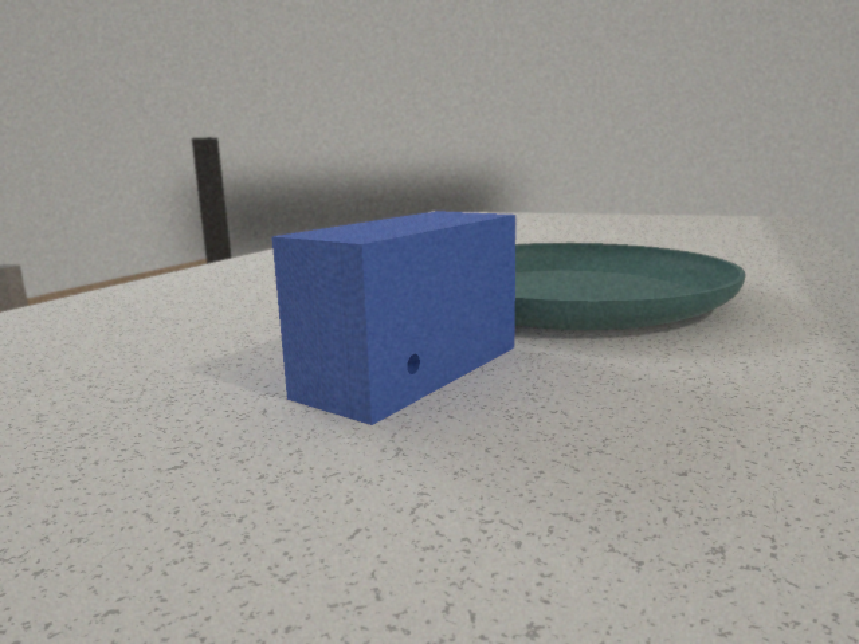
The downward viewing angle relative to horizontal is 15 deg.
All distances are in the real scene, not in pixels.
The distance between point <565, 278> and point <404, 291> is 304 millimetres.
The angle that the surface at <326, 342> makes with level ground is 90 deg.
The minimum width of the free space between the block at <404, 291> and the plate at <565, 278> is 13 millimetres.
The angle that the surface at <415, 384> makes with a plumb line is 0 deg.
